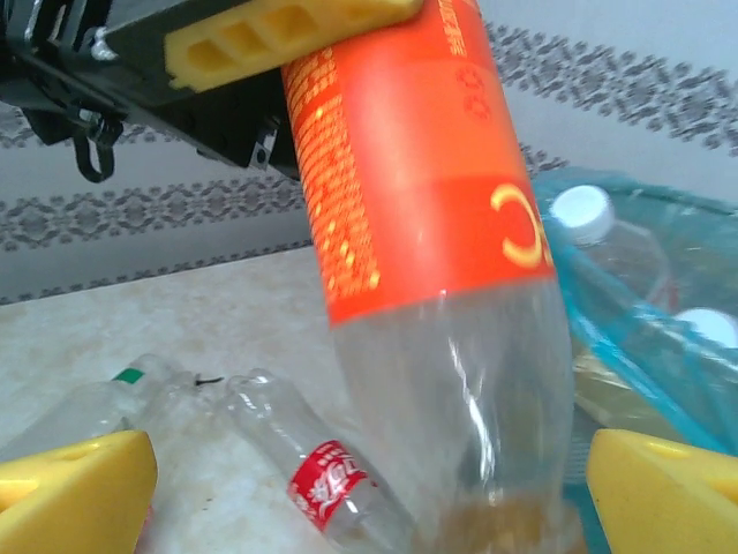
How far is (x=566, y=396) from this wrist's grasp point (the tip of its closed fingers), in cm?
4.4

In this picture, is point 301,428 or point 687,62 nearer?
point 301,428

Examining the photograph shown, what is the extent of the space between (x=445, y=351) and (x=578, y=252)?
0.169 metres

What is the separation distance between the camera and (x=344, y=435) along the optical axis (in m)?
0.460

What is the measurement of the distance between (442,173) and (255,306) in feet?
1.807

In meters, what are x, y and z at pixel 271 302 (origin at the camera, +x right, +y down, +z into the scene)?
(-0.135, 0.029, 0.628)

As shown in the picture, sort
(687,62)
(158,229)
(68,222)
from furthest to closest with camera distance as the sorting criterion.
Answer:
(158,229) > (68,222) > (687,62)

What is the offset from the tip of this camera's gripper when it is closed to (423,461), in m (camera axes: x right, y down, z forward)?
(0.011, 0.002, 0.001)

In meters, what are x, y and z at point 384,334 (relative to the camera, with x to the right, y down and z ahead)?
(0.003, 0.011, 0.095)

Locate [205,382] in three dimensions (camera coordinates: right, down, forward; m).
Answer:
(-0.177, 0.109, 0.488)

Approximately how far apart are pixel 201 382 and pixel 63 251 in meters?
0.304

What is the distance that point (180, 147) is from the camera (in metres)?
0.636

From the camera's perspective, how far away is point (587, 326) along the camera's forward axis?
21.5 cm

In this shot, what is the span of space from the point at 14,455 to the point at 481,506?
0.375 meters

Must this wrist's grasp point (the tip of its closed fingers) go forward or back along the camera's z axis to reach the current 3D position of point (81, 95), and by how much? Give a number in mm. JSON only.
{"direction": "forward", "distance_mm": 67}

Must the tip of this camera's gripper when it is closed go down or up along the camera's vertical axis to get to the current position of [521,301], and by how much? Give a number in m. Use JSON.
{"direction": "up", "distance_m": 0.031}

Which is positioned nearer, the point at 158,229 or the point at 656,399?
the point at 656,399

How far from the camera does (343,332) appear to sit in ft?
0.337

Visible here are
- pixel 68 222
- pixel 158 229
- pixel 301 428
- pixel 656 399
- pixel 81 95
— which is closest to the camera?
pixel 81 95

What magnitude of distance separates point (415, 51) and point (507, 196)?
38 millimetres

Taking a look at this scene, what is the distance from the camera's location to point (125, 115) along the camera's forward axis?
164 mm

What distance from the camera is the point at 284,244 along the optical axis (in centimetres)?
83.6

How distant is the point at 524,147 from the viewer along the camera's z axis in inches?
24.86

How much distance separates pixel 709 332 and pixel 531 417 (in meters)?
0.205

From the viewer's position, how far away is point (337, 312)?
4.09 inches

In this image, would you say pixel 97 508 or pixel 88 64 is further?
pixel 88 64

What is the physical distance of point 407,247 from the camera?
93 mm
